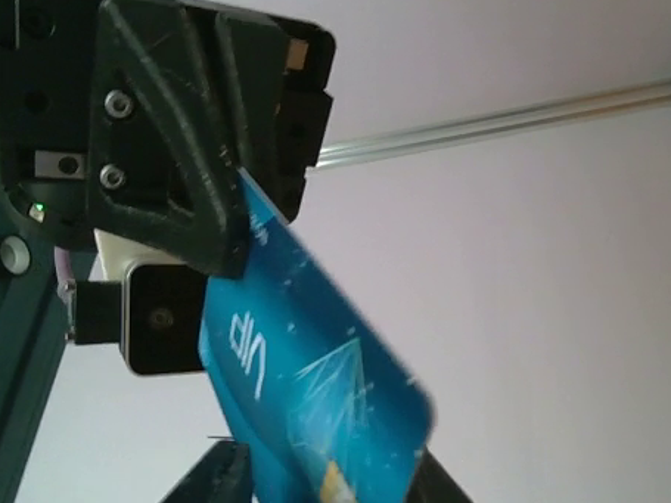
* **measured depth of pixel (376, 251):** 82.1 cm
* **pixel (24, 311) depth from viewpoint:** 341.3 cm
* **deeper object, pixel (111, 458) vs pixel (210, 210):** pixel (111, 458)
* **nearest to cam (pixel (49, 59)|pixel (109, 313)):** pixel (49, 59)
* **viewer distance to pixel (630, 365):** 63.7 cm
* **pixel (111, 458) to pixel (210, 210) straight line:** 69.8 cm
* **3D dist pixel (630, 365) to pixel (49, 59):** 65.0 cm
